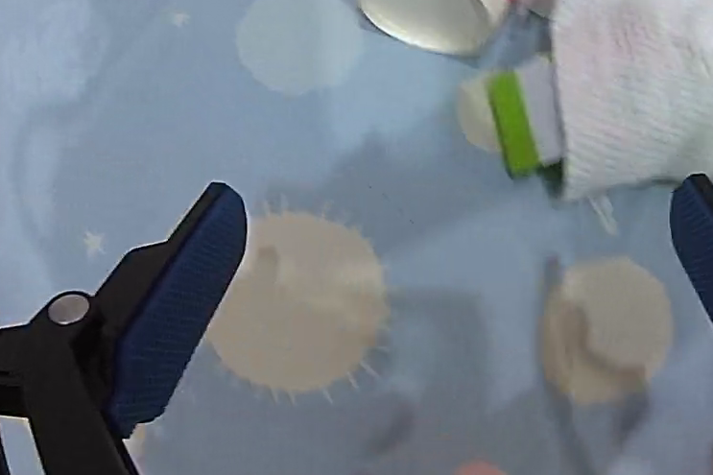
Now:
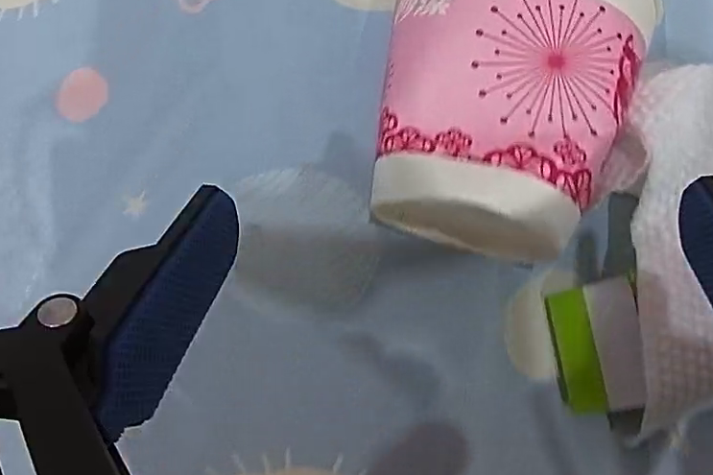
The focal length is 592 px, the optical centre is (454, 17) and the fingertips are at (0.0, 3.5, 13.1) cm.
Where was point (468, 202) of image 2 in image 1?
out of view
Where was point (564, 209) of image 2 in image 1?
out of view
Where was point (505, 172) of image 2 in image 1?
out of view
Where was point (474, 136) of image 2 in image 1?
out of view
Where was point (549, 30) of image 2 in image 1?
out of view
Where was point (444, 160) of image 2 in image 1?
out of view
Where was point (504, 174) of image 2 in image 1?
out of view
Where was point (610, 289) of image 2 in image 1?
[536, 71]
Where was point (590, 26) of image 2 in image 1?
out of view
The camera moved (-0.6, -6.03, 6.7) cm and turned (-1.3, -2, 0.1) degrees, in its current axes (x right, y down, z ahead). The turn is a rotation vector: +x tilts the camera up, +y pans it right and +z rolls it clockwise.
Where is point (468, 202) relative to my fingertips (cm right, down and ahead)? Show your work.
Same point in image 1: out of view, so can't triangulate
Estimated depth ≈ 12.2 cm
Right of the camera ≈ 0.3 cm
Down from the camera ≈ 4.0 cm
Offset = (right, down, depth) − fingertips = (0.3, 4.0, 12.2) − (0.0, 3.5, 13.1) = (0.3, 0.5, -0.9) cm
Between the fingers? yes
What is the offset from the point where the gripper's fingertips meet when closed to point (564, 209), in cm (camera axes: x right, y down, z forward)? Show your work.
Same point in image 1: out of view, so can't triangulate
Estimated depth ≈ 13.0 cm
Right of the camera ≈ 2.6 cm
Down from the camera ≈ 4.4 cm
Offset = (right, down, depth) − fingertips = (2.6, 4.4, 13.0) − (0.0, 3.5, 13.1) = (2.6, 0.9, -0.1) cm
Between the fingers? maybe
